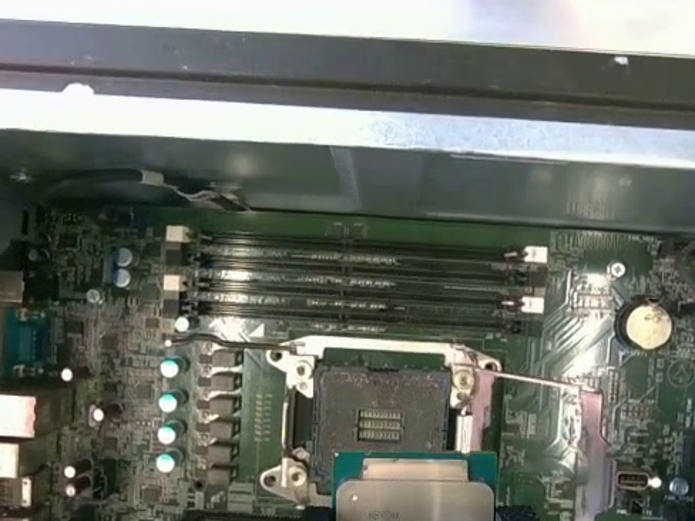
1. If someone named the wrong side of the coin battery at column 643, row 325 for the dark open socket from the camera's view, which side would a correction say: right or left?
Left
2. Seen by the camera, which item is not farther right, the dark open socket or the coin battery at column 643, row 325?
The dark open socket
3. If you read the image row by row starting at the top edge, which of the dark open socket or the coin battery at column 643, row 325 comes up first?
The coin battery
